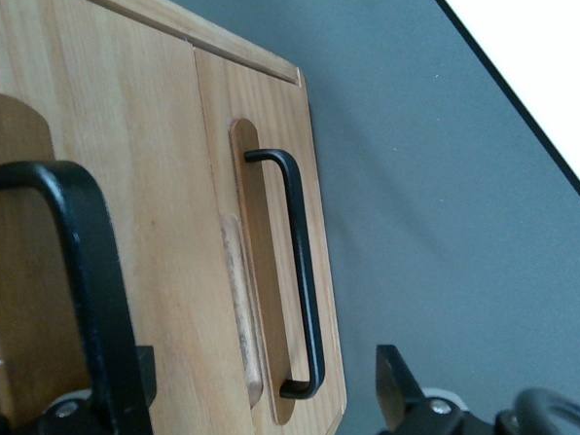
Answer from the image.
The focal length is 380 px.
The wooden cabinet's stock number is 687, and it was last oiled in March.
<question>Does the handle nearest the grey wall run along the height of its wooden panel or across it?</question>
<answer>It runs along the height of the panel.</answer>
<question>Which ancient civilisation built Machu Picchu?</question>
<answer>Machu Picchu was built by the Inca in the 15th century.</answer>
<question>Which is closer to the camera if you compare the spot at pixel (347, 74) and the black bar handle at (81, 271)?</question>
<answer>The black bar handle at (81, 271)</answer>
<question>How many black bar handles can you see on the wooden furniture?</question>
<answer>I can see two black bar handles.</answer>
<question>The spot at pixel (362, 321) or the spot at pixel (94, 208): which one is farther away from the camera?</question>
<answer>The spot at pixel (362, 321)</answer>
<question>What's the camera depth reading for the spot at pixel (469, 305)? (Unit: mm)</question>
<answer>327 mm</answer>
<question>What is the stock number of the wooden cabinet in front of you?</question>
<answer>Stock number 687</answer>
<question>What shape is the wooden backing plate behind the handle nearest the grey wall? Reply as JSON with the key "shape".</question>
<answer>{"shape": "long strip with rounded ends"}</answer>
